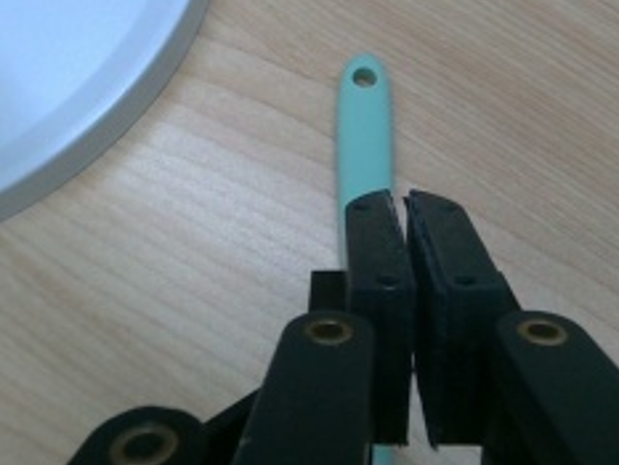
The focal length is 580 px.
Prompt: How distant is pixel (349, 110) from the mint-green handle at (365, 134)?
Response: Best guess: 0.9 cm.

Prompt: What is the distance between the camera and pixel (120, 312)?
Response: Maybe 15.1 cm.

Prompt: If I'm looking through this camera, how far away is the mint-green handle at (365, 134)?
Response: Close to 15.7 cm.

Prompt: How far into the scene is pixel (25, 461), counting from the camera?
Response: Around 14.1 cm.

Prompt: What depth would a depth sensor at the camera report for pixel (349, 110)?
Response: It's 15.9 cm away.

